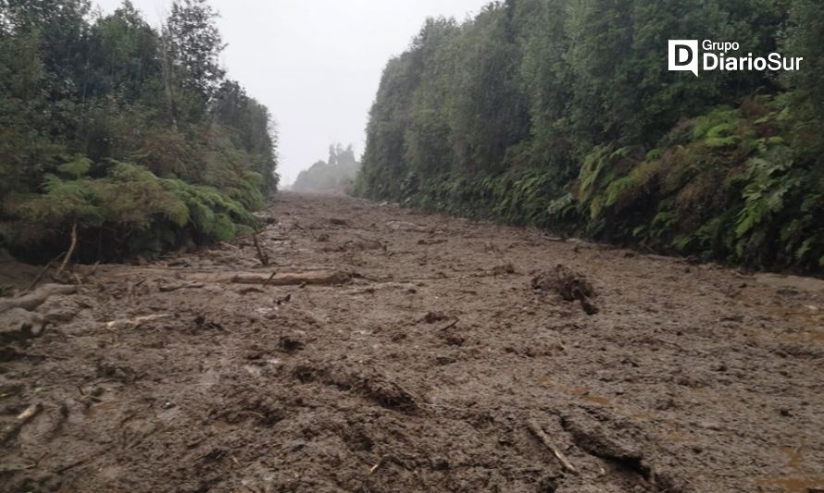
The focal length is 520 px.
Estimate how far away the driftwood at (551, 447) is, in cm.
267.4
